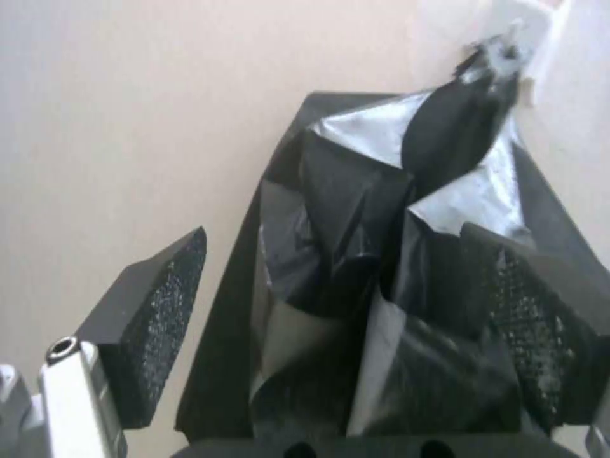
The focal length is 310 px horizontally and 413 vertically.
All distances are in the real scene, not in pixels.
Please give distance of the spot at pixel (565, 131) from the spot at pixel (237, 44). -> 34.3cm
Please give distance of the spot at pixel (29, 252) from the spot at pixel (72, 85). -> 22.8cm
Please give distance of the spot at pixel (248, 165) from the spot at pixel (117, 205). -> 21.7cm
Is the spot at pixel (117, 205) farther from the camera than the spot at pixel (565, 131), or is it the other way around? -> the spot at pixel (117, 205)
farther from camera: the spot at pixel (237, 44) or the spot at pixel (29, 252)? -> the spot at pixel (29, 252)
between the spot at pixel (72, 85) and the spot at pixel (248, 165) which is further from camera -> the spot at pixel (72, 85)
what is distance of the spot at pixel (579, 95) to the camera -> 26.0cm
